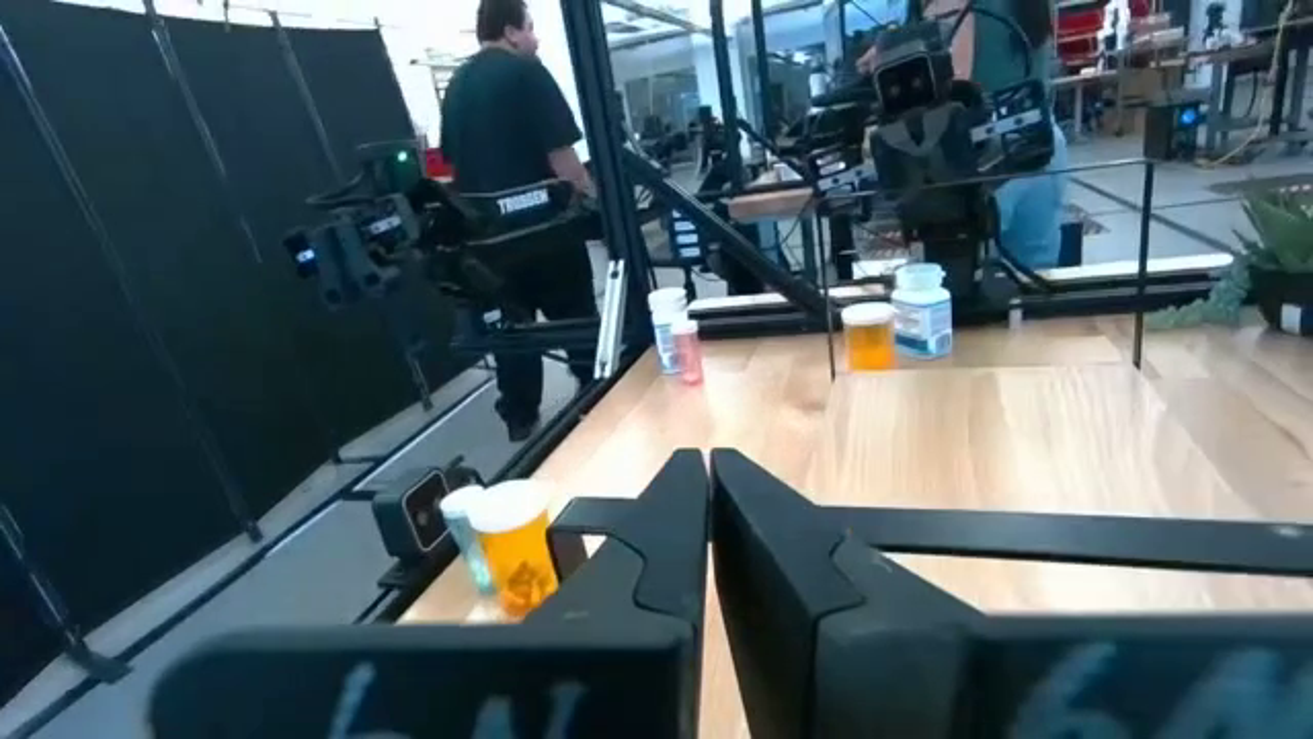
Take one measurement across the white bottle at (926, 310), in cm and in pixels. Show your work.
Physical span ~ 4.7 cm
Opposite edges: (897, 310), (950, 310)
Span in pixels = 950 - 897 = 53 px
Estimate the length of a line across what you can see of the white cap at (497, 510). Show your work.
Physical span ~ 4.7 cm
Opposite edges: (471, 524), (546, 487)
Span in pixels = sqrt((546 - 471)**2 + (524 - 487)**2) = 84 px
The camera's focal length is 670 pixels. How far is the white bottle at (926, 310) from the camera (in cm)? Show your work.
Depth = focal length * physical span / span in pixels = 670 * 4.7 / 53 = 59.4 cm
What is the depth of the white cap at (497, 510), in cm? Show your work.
Depth = focal length * physical span / span in pixels = 670 * 4.7 / 84 = 37.5 cm
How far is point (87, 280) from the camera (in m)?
1.378
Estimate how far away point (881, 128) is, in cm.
53.7
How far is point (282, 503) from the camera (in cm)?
173.2
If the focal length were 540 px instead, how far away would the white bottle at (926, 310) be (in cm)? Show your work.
Depth = focal length * physical span / span in pixels = 540 * 4.7 / 53 = 47.9 cm
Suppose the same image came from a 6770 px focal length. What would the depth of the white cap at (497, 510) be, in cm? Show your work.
Depth = focal length * physical span / span in pixels = 6770 * 4.7 / 84 = 378.8 cm
